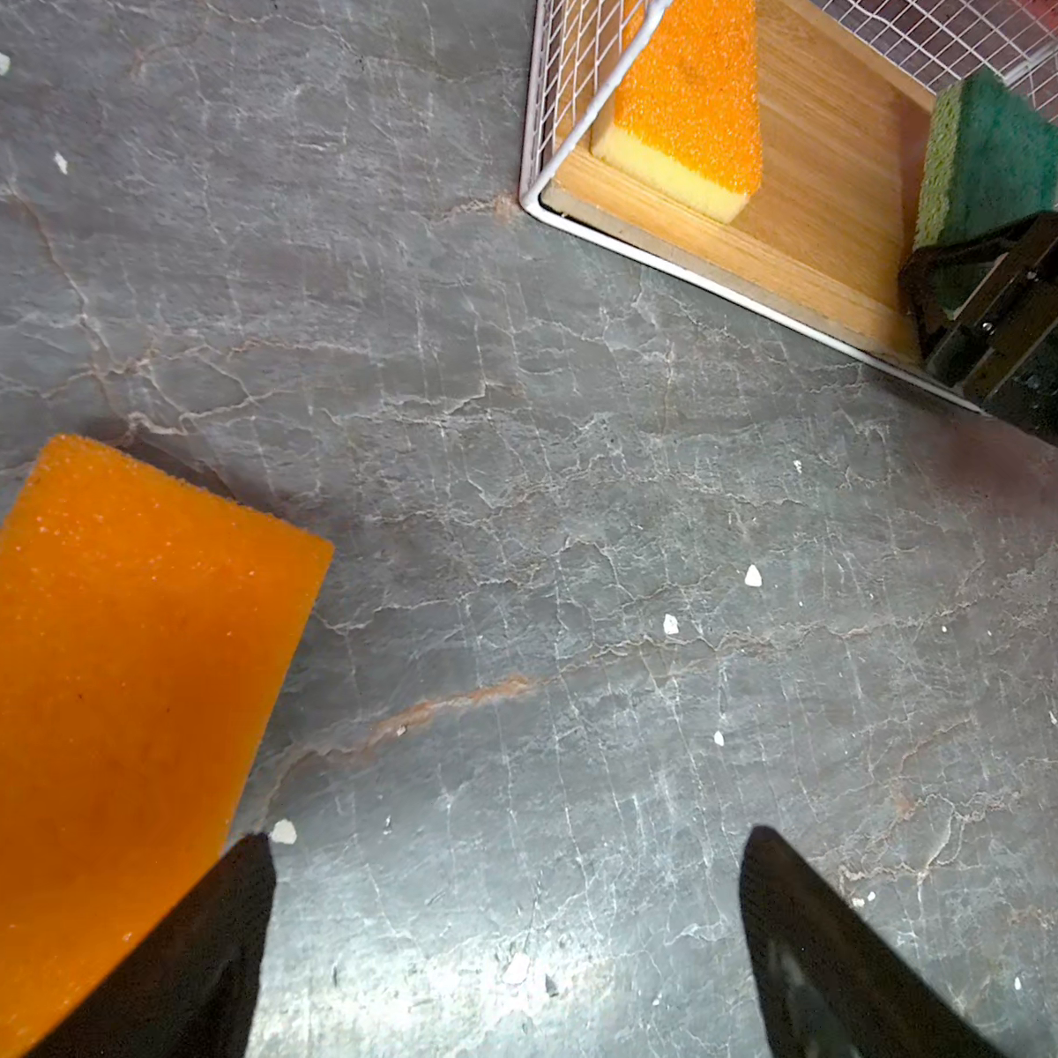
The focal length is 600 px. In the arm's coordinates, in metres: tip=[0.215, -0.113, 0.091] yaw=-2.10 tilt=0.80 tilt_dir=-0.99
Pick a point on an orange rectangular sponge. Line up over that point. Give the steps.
Orange rectangular sponge: at (33, 821)
Going straight down, the gripper lands at: (373, 785)
Error right in the image ≈ -0.075 m
Error up in the image ≈ 0.002 m
Image right, in the arm's axes = (cos(yaw), sin(yaw)) = (cos(-2.10), sin(-2.10)) = (-0.505, -0.863)
Image up, in the arm's axes = (-sin(yaw), cos(yaw)) = (0.863, -0.505)
Move = error right × image right + error up × image up = -0.075 × (-0.505, -0.863) + 0.002 × (0.863, -0.505) = (0.040, 0.064) m
New position = tip + move = (0.215, -0.113) + (0.040, 0.064) = (0.255, -0.049) m
Distance to move = √(0.040² + 0.064²) = 0.075 m
Lined up before the move (within 0.02 m)? 0.075 ≥ 0.02, so no
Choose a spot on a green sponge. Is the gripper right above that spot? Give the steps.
Green sponge: at (992, 156)
Going straight down, the gripper lands at: (373, 785)
Error right in the image ≈ 0.286 m
Error up in the image ≈ 0.263 m
Image right, in the arm's axes = (cos(yaw), sin(yaw)) = (cos(-2.10), sin(-2.10)) = (-0.505, -0.863)
Image up, in the arm's axes = (-sin(yaw), cos(yaw)) = (0.863, -0.505)
Move = error right × image right + error up × image up = 0.286 × (-0.505, -0.863) + 0.263 × (0.863, -0.505) = (0.083, -0.380) m
New position = tip + move = (0.215, -0.113) + (0.083, -0.380) = (0.298, -0.493) m
Distance to move = √(0.083² + (-0.380)²) = 0.389 m
Lined up (within 0.02 m)? 0.389 ≥ 0.02, so no
